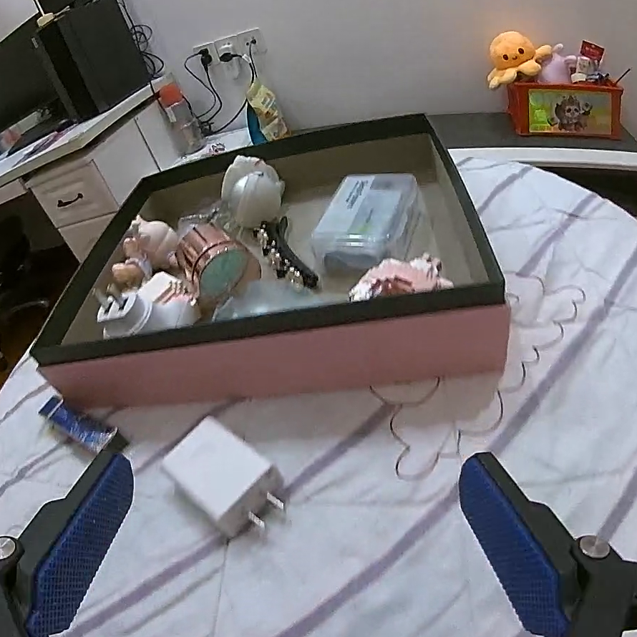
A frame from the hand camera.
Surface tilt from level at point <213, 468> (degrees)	1 deg
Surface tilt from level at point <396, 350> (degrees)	88 deg
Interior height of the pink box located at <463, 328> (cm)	5.0 cm
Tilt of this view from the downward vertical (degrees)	48 deg
